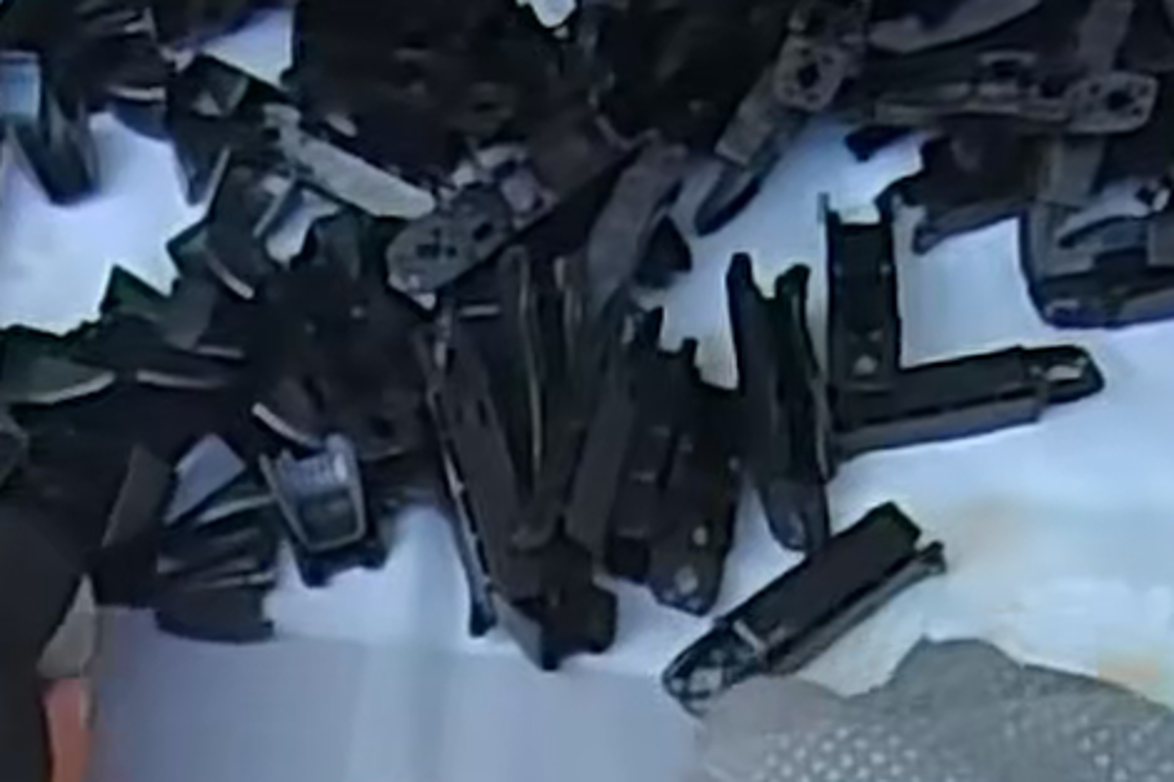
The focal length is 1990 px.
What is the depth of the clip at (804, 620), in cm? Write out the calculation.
Edge pixels: (677, 703), (921, 529)
True span: about 5.9 cm
Apparent span = sqrt((921 - 677)^2 + (703 - 529)^2) = 300 px
Distance from the camera = focal length * true span / apparent span = 1990 * 5.9 / 300 = 39.1 cm
